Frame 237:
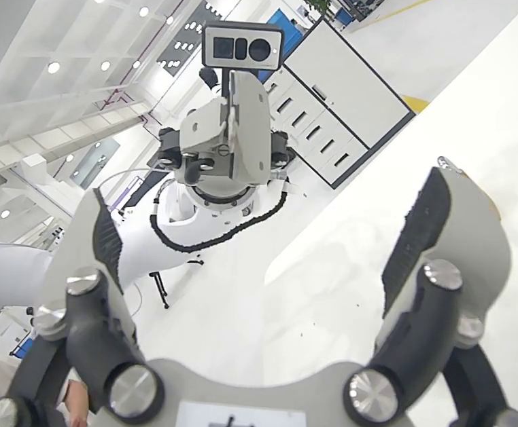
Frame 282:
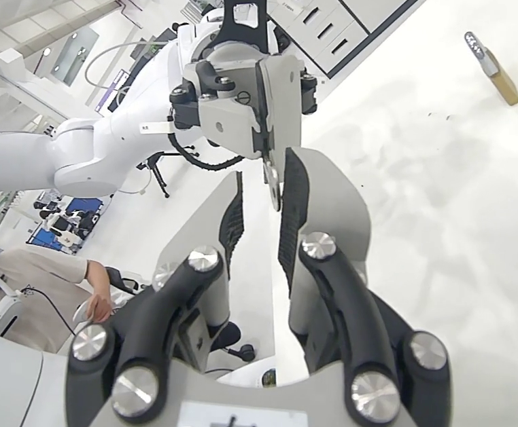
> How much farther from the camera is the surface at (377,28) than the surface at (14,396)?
around 170.0 cm
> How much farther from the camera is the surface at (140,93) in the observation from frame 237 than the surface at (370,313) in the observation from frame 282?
587.3 cm
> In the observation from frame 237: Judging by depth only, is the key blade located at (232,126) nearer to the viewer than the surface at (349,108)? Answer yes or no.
yes
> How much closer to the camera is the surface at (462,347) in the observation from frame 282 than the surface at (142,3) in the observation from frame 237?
488.0 cm
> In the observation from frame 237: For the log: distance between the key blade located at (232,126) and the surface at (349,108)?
around 221.2 cm
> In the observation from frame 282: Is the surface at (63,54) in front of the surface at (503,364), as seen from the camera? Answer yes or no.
no
